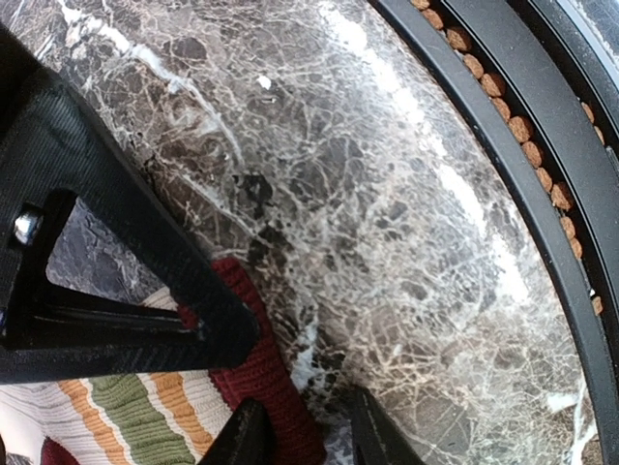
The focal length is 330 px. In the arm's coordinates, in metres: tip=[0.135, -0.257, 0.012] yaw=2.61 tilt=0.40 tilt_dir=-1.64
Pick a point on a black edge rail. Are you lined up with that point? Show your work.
Black edge rail: pixel (499, 19)
Spot straight below the gripper: (310, 407)
Offset right in the image ≈ 0.062 m
Offset up in the image ≈ 0.120 m
Image right, in the arm's axes = (cos(yaw), sin(yaw)) = (cos(2.61), sin(2.61)) = (-0.862, 0.507)
Image up, in the arm's axes = (-sin(yaw), cos(yaw)) = (-0.507, -0.862)
Move = offset right · image right + offset up · image up = 0.062 · (-0.862, 0.507) + 0.120 · (-0.507, -0.862) = (-0.114, -0.072) m
Goal = tip + move = (0.135, -0.257) + (-0.114, -0.072) = (0.021, -0.329) m
Length of the move = √((-0.114)² + (-0.072)²) = 0.135 m
Lined up (within 0.02 m)? 0.135 ≥ 0.02, so no
